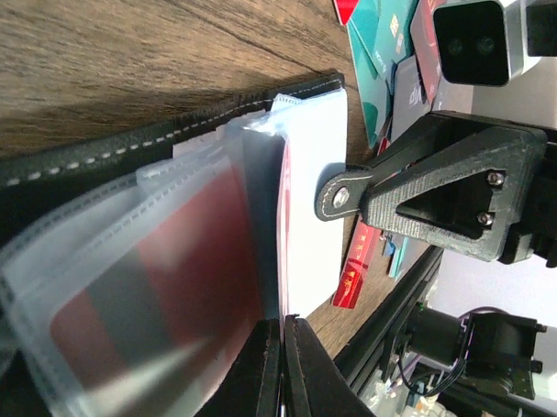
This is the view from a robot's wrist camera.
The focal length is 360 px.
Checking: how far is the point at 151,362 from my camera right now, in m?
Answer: 0.084 meters
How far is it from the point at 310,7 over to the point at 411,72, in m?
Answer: 0.131 meters
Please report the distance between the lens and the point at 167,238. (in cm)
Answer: 8.1 centimeters
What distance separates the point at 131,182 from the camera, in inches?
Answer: 2.9 inches
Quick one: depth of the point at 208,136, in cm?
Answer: 9.0 centimeters
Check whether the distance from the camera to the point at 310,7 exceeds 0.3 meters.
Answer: no
